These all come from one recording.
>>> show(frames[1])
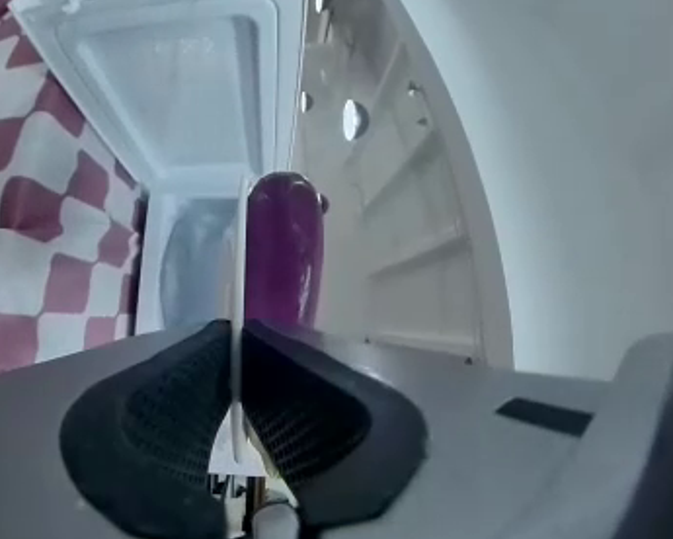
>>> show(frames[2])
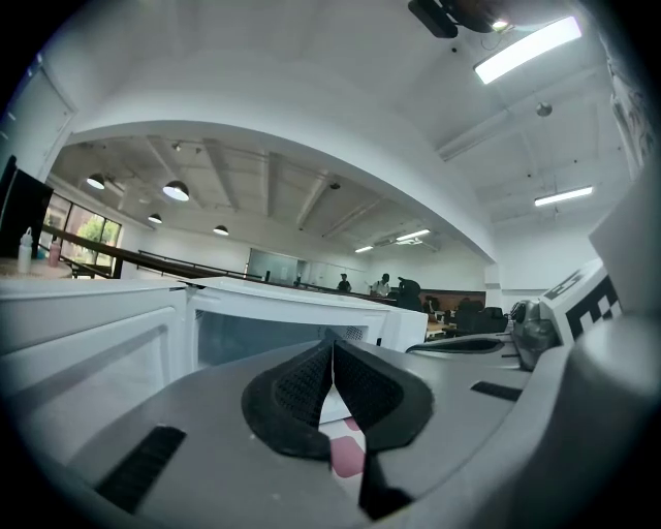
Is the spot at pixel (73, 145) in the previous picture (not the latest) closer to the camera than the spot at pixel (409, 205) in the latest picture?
Yes.
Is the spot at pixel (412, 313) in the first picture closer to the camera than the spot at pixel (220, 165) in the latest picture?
No.
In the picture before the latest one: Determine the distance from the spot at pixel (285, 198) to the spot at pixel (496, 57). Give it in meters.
About 2.638 m.
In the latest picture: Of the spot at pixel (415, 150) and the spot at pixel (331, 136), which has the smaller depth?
The spot at pixel (331, 136).
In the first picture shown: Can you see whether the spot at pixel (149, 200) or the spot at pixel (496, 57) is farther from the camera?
The spot at pixel (496, 57).
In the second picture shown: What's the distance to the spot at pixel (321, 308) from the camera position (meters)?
About 0.234 m.
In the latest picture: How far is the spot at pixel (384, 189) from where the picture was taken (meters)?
About 1.566 m.
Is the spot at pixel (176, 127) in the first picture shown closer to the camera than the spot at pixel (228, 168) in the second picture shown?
Yes.
